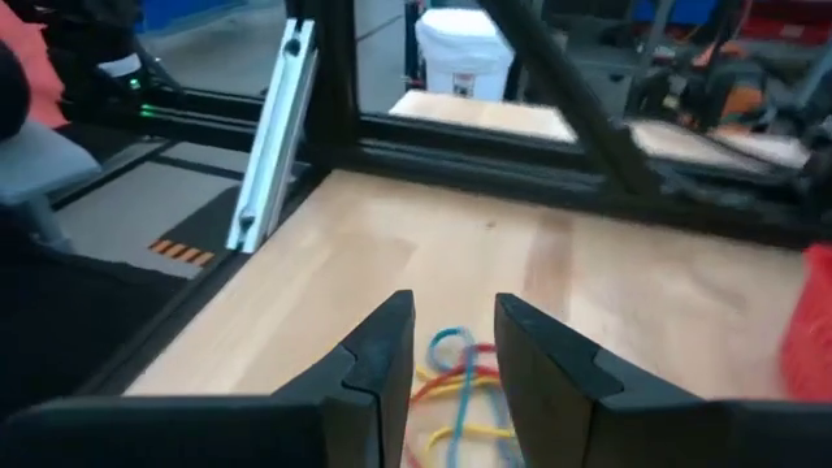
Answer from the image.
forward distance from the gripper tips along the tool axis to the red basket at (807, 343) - 5.1 centimeters
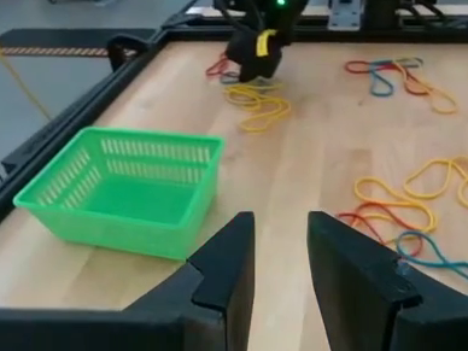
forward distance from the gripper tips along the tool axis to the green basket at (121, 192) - 26.6 centimeters
